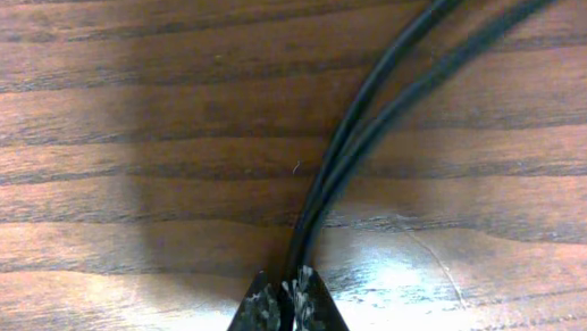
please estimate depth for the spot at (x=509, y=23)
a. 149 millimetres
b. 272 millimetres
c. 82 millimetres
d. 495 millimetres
c.
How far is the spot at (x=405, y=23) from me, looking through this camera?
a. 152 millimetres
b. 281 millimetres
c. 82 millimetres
c.
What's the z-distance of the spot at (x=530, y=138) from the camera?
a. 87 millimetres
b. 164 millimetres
a.
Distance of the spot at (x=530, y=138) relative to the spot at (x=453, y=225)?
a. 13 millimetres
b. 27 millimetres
b.
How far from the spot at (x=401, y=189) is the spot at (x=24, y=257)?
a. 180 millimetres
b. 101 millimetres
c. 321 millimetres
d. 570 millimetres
b.
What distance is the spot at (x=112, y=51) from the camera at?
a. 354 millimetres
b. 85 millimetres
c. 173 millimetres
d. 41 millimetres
b.
